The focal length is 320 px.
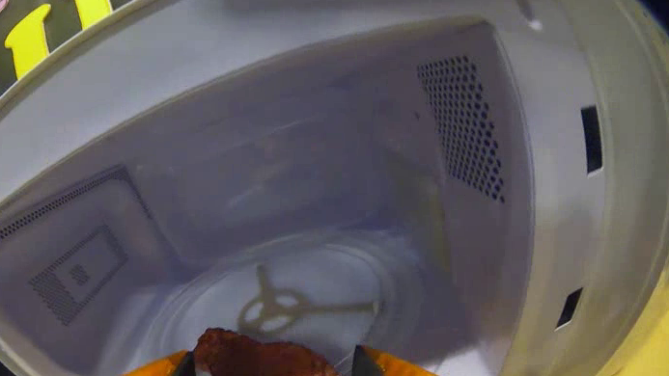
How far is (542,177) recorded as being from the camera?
7.8cm

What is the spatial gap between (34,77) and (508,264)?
178 millimetres

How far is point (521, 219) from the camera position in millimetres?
90

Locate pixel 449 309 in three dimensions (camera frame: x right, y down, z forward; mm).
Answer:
(67, 73, 155)

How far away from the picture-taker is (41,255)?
0.442ft

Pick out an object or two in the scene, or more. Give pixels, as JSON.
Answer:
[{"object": "white microwave", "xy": [573, 189]}]

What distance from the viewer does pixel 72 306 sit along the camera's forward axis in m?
0.15

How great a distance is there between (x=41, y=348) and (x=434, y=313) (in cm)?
24.5

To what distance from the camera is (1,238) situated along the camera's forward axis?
0.10 metres

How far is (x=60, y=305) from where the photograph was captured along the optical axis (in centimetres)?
13.9

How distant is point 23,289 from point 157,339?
0.12m

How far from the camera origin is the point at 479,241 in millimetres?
123

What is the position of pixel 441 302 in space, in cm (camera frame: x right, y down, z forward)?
(6.4, 7.1, 16.3)

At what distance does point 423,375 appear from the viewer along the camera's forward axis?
0.10 meters
